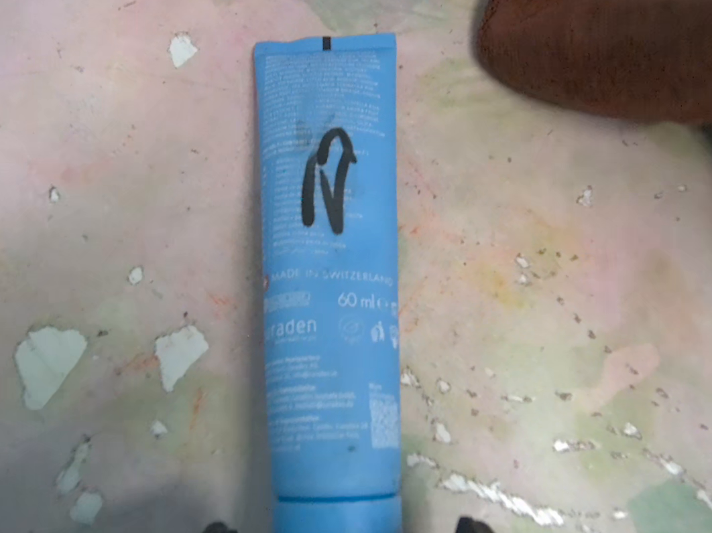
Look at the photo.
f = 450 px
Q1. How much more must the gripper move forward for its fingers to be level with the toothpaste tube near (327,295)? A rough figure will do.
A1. ~3cm

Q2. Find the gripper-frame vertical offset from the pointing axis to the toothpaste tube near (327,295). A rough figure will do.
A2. up: 4cm

